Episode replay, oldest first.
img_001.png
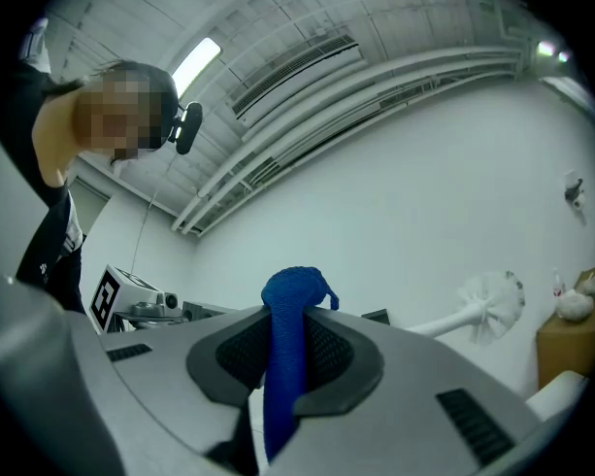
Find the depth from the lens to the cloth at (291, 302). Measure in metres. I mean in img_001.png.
About 0.10 m.
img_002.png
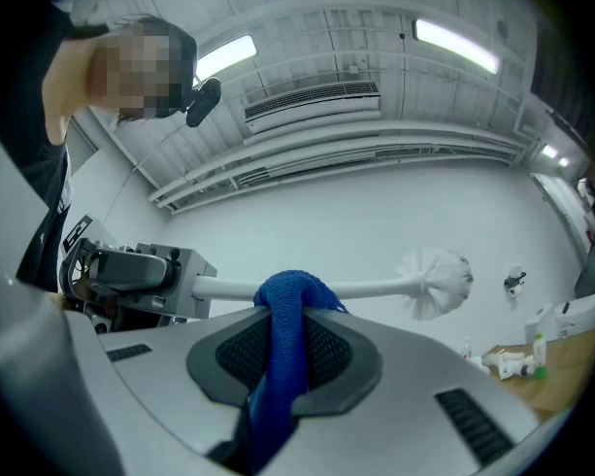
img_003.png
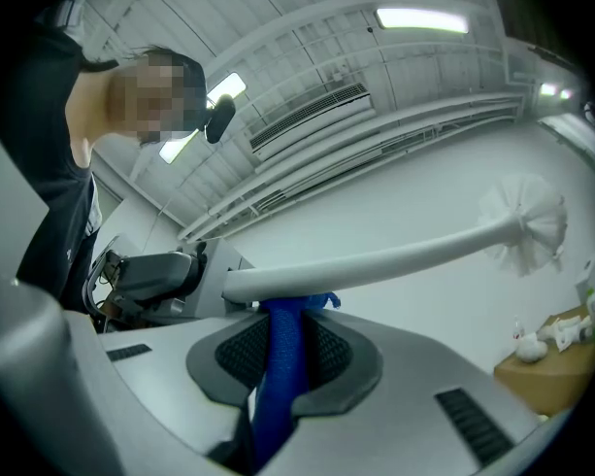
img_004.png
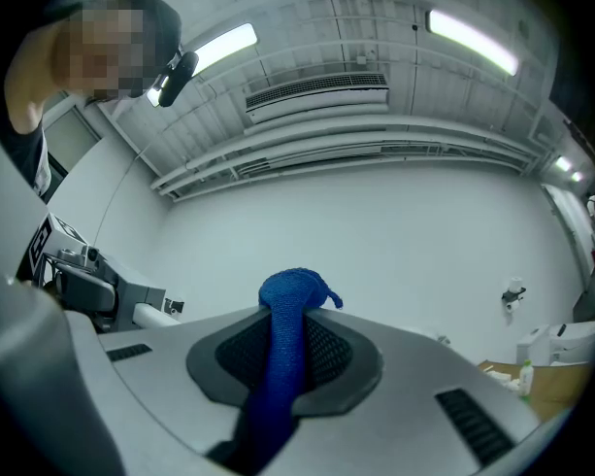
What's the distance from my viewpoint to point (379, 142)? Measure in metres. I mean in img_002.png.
About 1.18 m.
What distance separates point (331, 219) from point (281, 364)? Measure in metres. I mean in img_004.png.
About 1.18 m.
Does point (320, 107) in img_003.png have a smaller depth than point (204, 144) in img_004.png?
Yes.
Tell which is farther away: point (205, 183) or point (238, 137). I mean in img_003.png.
Point (205, 183).
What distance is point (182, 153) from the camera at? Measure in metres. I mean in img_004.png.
About 1.57 m.
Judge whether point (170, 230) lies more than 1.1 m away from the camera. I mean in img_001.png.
Yes.
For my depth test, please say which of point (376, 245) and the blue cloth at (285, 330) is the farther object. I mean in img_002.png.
Point (376, 245).
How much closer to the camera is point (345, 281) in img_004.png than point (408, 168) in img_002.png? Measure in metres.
0.44 m.
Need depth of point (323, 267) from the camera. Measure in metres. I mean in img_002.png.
About 1.04 m.
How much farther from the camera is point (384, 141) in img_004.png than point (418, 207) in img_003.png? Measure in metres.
0.24 m.
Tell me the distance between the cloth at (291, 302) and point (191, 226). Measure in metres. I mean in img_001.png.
About 2.45 m.
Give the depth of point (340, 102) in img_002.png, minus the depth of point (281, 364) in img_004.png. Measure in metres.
0.93 m.
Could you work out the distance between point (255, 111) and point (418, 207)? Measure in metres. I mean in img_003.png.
About 1.80 m.
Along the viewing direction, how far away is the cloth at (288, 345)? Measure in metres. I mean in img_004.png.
About 0.08 m.
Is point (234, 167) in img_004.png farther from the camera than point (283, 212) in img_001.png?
Yes.
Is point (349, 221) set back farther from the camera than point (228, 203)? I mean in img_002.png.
No.
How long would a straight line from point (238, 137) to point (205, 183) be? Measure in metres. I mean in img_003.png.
About 0.83 m.
